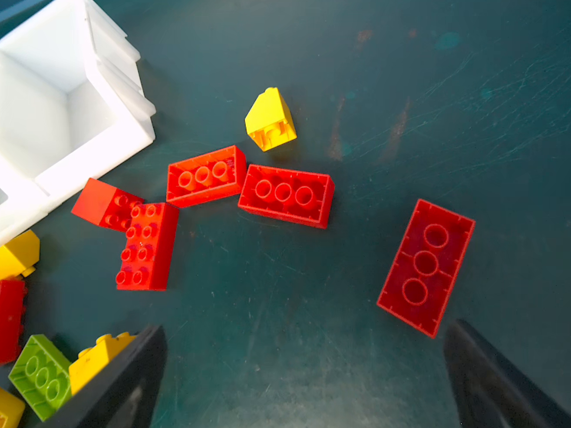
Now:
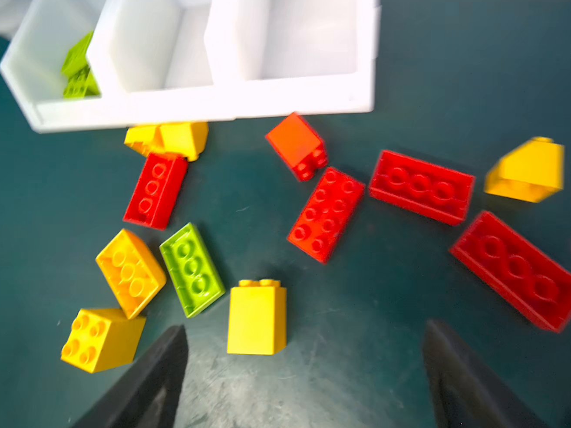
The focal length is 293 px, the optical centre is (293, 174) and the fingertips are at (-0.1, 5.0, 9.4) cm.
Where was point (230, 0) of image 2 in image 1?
out of view
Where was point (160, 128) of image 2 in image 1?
out of view
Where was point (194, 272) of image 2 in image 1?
[48, 379]
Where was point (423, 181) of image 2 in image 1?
[204, 171]
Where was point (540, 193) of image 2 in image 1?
[290, 128]
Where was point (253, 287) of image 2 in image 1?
[87, 353]
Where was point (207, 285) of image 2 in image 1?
[63, 383]
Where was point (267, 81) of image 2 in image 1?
[50, 169]
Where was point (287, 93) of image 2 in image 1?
[75, 168]
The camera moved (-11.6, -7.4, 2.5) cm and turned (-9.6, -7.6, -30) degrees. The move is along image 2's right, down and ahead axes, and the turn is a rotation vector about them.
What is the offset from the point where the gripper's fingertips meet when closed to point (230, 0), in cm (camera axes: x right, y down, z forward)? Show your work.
Match in image 1: out of view, so can't triangulate
Estimated depth: about 24.2 cm
Right of the camera: about -5.2 cm
Down from the camera: about -13.5 cm
Offset = (right, down, depth) - fingertips = (-5.2, -13.5, 24.2) - (-0.1, 5.0, 9.4) = (-5.1, -18.5, 14.8) cm
Between the fingers? no
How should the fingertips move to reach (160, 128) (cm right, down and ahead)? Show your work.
Match in image 1: out of view, so can't triangulate
Estimated depth: about 28.0 cm
Right of the camera: about -12.7 cm
Down from the camera: about -4.1 cm
Offset = (right, down, depth) - fingertips = (-12.7, -4.1, 28.0) - (-0.1, 5.0, 9.4) = (-12.6, -9.1, 18.6) cm
Between the fingers? no
